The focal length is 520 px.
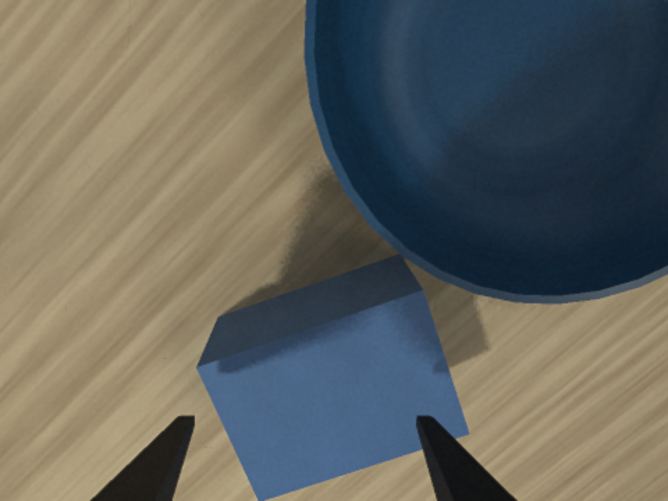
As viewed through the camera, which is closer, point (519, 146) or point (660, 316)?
point (519, 146)

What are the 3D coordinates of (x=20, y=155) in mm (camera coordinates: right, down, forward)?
(-122, -37, 200)

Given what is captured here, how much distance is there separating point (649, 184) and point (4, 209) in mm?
250

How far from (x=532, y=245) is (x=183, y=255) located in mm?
138

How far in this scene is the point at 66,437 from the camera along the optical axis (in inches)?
9.16

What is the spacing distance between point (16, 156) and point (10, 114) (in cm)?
1.6

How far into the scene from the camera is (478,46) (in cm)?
19.5

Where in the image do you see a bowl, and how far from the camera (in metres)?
(544, 134), 0.205 metres

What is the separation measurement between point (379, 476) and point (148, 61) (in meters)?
0.207

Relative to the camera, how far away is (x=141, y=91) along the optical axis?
19.6 centimetres

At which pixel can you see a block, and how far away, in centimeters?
(329,377), 18.1 centimeters

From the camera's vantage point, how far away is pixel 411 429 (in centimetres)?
18.8

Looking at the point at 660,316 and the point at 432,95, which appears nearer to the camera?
the point at 432,95

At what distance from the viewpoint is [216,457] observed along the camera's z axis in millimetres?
239

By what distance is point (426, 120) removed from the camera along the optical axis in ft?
0.657

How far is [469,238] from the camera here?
19.5 cm

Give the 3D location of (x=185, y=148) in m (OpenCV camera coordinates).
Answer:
(-0.058, -0.040, 0.203)

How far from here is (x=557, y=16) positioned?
19.4cm

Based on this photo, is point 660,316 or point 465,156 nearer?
point 465,156
